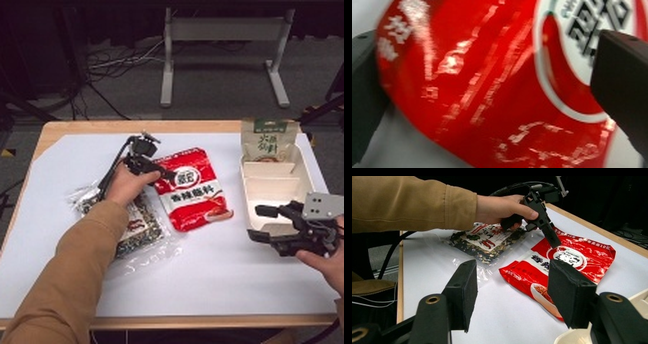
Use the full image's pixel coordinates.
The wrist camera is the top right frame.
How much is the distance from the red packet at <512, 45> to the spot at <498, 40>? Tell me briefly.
The red packet at <512, 45> and the spot at <498, 40> sit about 0.6 centimetres from each other.
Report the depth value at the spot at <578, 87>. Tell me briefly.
The distance from the camera to the spot at <578, 87> is 11.7 centimetres.
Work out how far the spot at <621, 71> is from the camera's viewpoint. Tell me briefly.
The distance between the lens and the spot at <621, 71> is 9.1 centimetres.
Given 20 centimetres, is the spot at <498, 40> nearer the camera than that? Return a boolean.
True
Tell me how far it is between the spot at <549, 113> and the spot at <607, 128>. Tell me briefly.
The Euclidean distance from the spot at <549, 113> to the spot at <607, 128> measures 2.9 centimetres.
